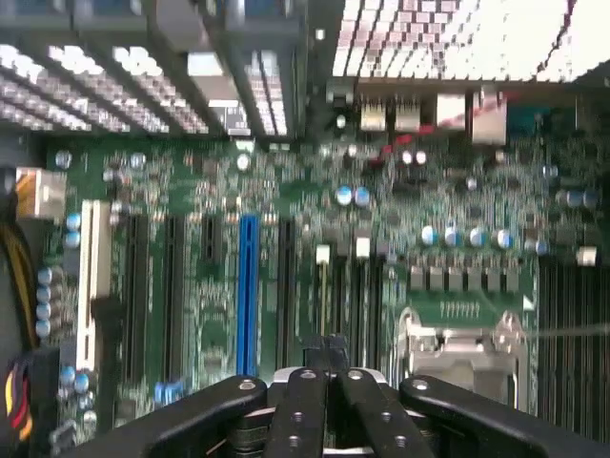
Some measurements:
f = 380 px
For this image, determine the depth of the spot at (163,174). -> 20.7 centimeters
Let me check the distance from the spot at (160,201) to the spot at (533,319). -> 21.5 centimeters
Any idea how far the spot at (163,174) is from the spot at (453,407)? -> 17.9 centimeters
